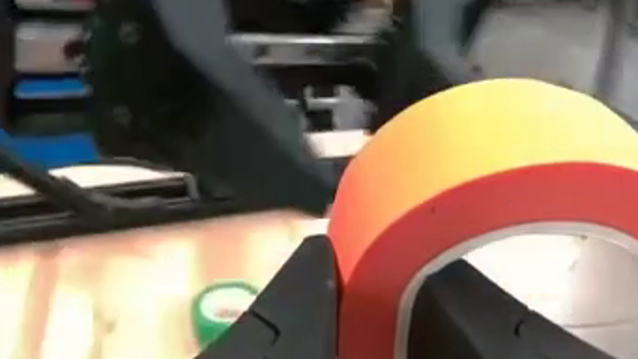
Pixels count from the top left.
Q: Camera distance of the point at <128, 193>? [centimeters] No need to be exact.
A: 70 centimeters
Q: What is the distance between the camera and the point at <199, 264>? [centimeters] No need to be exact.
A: 61 centimeters
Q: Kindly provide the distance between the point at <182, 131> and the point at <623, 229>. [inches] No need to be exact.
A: 5 inches
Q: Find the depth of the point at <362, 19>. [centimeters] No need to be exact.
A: 22 centimeters
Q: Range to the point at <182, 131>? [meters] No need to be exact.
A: 0.17 meters
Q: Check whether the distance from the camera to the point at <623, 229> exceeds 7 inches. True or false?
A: false
